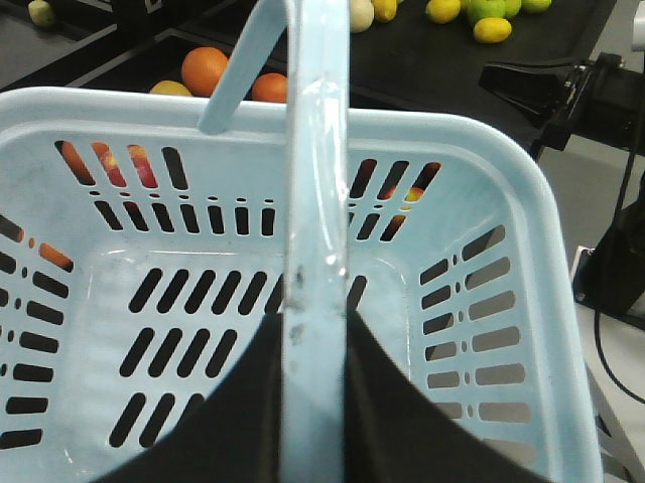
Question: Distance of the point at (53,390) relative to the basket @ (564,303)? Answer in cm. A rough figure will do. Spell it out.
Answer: twenty-eight centimetres

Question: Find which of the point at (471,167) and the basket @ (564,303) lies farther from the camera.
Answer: the point at (471,167)

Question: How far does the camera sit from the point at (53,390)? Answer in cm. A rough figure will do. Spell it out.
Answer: thirty centimetres

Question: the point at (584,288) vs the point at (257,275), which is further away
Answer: the point at (584,288)

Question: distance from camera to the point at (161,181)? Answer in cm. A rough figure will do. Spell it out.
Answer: twenty-seven centimetres

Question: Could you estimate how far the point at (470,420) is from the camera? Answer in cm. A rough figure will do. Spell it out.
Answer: twenty-five centimetres

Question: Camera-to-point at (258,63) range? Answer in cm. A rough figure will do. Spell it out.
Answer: eighteen centimetres

